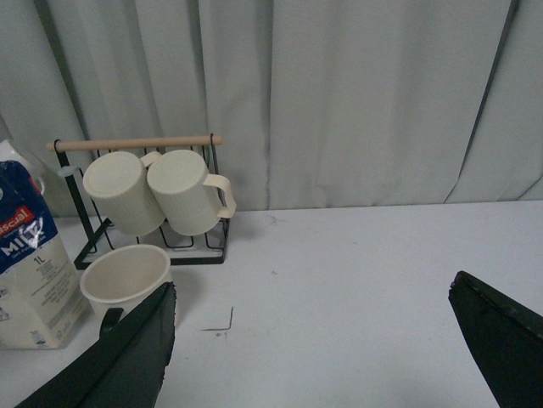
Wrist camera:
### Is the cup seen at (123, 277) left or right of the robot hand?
left

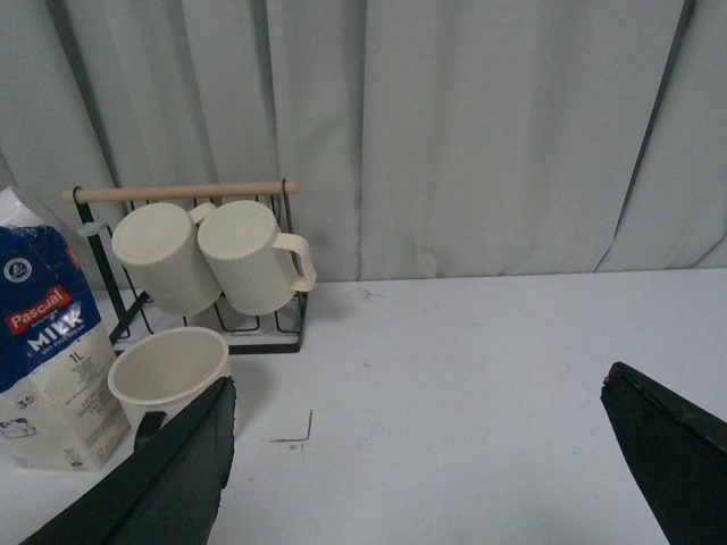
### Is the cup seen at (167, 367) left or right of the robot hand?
left

